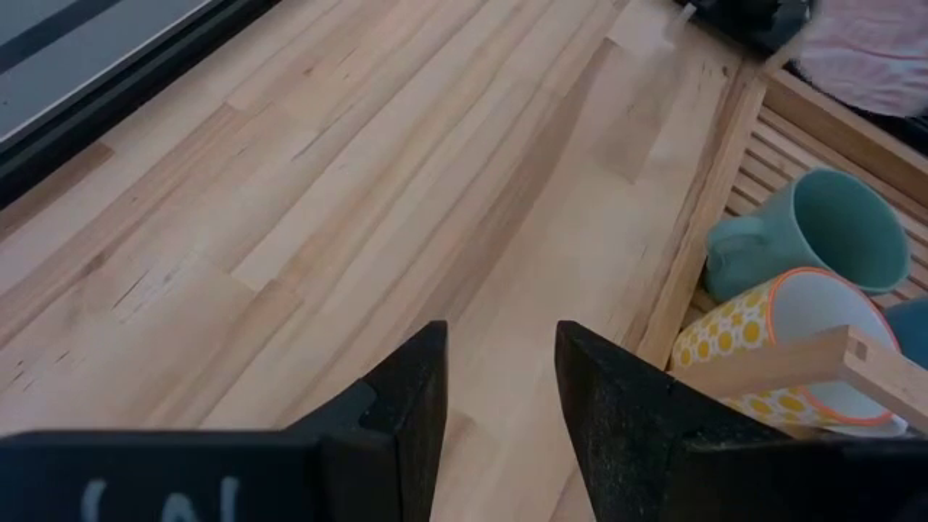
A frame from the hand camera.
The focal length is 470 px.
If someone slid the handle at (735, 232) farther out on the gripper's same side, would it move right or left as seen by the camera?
right

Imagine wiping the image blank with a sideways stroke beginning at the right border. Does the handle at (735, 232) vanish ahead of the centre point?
yes

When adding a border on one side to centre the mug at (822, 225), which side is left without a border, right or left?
left

